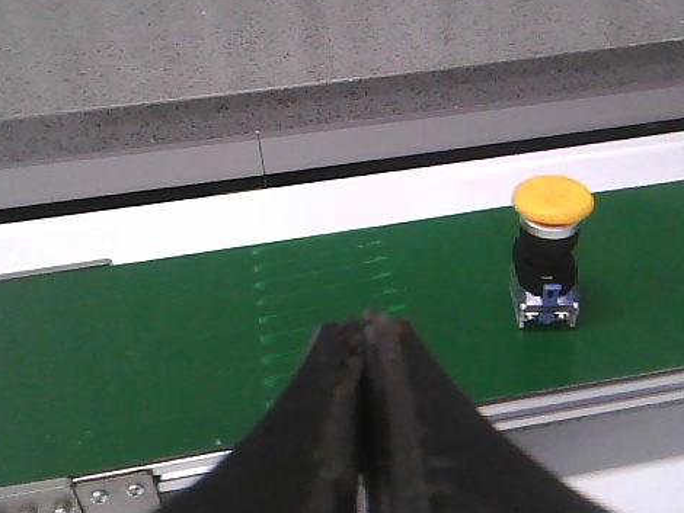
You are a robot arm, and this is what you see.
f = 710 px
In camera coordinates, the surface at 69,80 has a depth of 0.593 metres.
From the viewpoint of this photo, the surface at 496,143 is 0.631 metres away.
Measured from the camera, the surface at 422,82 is 0.574 metres away.
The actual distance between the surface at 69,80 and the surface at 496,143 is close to 0.370 metres.
